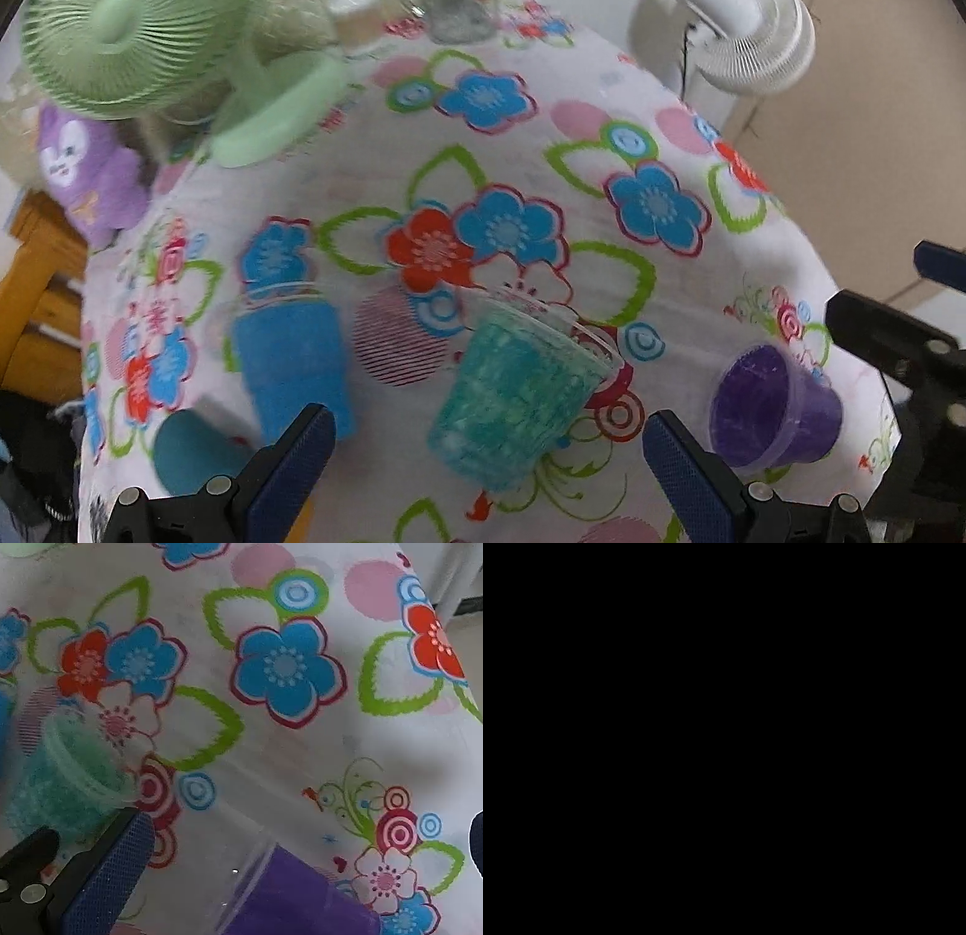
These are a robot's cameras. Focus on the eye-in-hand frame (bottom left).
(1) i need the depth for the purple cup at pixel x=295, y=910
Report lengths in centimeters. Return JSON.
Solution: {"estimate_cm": 16.2}
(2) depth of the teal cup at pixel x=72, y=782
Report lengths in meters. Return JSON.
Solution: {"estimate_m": 0.199}
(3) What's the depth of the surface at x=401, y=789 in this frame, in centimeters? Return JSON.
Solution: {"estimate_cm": 22.6}
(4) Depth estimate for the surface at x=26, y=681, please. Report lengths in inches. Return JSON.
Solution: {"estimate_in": 12.0}
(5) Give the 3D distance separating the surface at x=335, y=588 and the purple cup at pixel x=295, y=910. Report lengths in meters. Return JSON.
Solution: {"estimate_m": 0.236}
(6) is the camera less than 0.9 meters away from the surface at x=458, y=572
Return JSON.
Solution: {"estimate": true}
